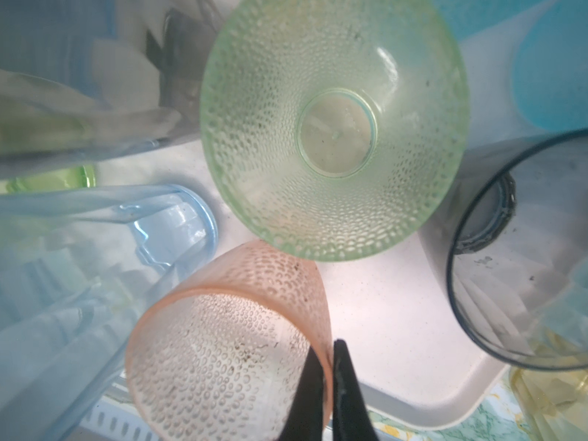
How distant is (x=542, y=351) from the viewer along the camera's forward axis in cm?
8.2

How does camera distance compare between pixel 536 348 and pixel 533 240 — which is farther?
pixel 533 240

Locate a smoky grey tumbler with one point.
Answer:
[561,248]

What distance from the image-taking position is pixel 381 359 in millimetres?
178

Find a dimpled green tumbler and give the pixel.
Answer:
(332, 133)

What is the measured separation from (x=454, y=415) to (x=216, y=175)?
22.5cm

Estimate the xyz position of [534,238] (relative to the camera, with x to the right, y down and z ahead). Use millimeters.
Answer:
(149, 11, 140)

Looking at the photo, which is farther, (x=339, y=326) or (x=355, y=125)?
(x=339, y=326)

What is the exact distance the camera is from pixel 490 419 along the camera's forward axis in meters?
0.179

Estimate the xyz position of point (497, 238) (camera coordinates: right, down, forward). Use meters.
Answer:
(0.127, 0.011, 0.143)

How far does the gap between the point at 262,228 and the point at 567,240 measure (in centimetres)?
18.7

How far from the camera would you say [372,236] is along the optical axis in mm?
80

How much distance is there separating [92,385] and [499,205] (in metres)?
0.207

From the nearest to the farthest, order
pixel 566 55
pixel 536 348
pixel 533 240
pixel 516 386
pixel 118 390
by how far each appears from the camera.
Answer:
1. pixel 536 348
2. pixel 566 55
3. pixel 533 240
4. pixel 516 386
5. pixel 118 390

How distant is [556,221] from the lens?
0.135 meters

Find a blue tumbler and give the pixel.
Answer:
(164, 228)

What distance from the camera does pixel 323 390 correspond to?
0.247ft

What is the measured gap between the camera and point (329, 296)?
6.76 inches

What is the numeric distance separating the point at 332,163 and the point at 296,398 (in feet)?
0.368

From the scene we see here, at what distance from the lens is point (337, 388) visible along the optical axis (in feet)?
0.231
